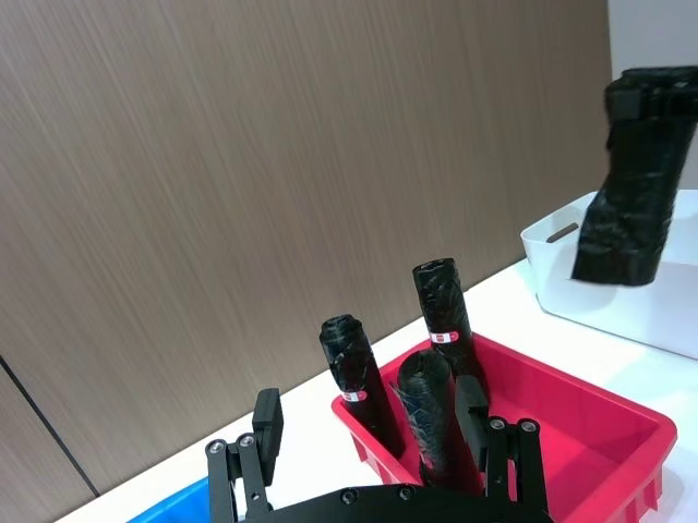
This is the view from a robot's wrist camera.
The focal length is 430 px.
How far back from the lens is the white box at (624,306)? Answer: 47.4 centimeters
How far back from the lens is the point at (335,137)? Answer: 57.3 centimeters
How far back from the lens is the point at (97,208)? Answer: 46.7 centimeters
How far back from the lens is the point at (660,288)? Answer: 42.8 centimeters
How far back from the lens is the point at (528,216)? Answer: 75.9 centimeters
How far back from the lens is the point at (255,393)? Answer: 59.0 centimeters
